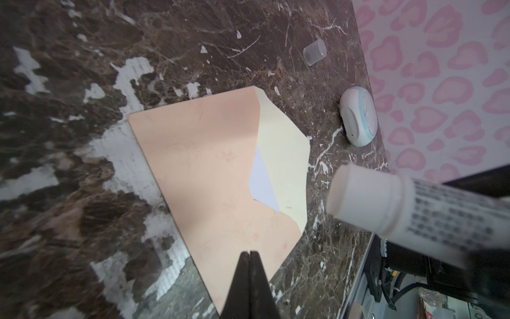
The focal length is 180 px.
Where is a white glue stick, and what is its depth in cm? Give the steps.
Pixel: (445, 222)
Opposite edges: (411, 249), (429, 182)
Apparent size = sqrt((429 - 411)^2 + (249 - 182)^2) = 69 px
True size: about 2.3 cm
Distance = focal length * true size / apparent size = 180 * 2.3 / 69 = 6.0 cm
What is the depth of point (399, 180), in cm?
6.6
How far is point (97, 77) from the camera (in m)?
0.101
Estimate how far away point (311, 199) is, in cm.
23.4
